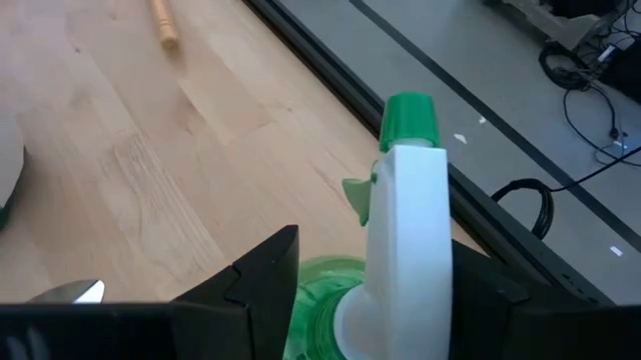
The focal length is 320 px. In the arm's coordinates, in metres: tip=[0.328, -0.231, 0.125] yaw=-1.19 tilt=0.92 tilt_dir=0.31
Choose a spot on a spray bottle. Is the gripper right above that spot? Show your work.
Spray bottle: pixel (407, 220)
Spot straight below the gripper: (353, 236)
Offset right in the picture: about 0.007 m
Offset up in the picture: about -0.009 m, after correcting for the viewing angle (in raw pixels, the point is above the landing spot)
Picture right, in the arm's axes = (cos(yaw), sin(yaw)) = (cos(-1.19), sin(-1.19)) = (0.372, -0.928)
Picture up, in the arm's axes = (-sin(yaw), cos(yaw)) = (0.928, 0.372)
Move = offset right * picture right + offset up * picture up = 0.007 * (0.372, -0.928) + (-0.009) * (0.928, 0.372) = (-0.006, -0.010) m
New position = tip + move = (0.328, -0.231) + (-0.006, -0.010) = (0.322, -0.241) m
Distance to move = sqrt((-0.006)^2 + (-0.010)^2) = 0.012 m
Lined up (within 0.02 m)? 0.012 < 0.02, so yes
